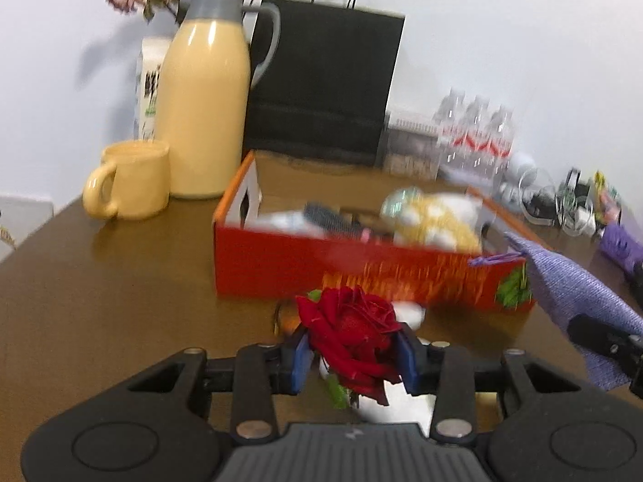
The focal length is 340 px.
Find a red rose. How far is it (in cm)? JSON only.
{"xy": [351, 325], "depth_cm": 13.6}
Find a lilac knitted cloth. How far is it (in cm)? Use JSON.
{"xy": [564, 288], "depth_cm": 18.9}
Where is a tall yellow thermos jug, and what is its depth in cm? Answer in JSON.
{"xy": [206, 79], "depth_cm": 37.8}
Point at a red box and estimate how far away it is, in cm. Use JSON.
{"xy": [254, 263], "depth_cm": 25.8}
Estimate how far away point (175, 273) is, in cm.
28.6
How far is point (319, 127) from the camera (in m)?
0.569
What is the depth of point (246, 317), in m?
0.259
